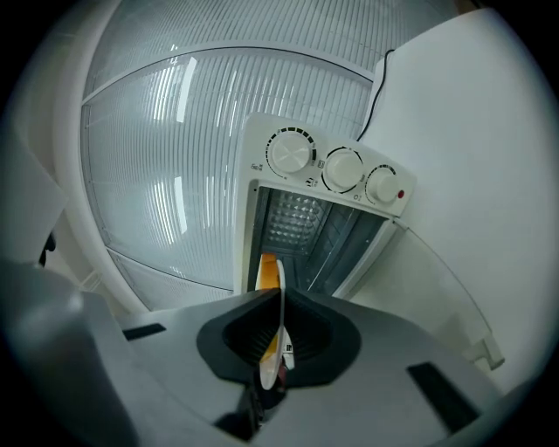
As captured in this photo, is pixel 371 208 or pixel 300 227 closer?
pixel 371 208

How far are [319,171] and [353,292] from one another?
285mm

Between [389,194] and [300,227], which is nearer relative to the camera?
[389,194]

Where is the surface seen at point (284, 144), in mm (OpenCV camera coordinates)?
(3, -79, 120)

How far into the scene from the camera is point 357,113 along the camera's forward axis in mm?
316

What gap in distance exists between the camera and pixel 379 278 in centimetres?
21.0

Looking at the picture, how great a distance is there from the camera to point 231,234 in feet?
1.741

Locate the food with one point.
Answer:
(268,269)

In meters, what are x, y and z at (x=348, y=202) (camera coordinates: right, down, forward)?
(0.091, -0.028, 0.163)

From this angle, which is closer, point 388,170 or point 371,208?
point 388,170

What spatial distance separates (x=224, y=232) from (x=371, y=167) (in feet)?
1.755

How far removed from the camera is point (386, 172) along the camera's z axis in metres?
0.135

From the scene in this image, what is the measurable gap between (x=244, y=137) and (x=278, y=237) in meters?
0.390

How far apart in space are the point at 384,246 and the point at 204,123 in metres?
0.580

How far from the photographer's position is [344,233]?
0.295 metres

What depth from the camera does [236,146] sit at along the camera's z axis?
37.3cm

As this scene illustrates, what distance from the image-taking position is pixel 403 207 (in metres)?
0.165

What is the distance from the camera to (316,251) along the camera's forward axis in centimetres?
45.8
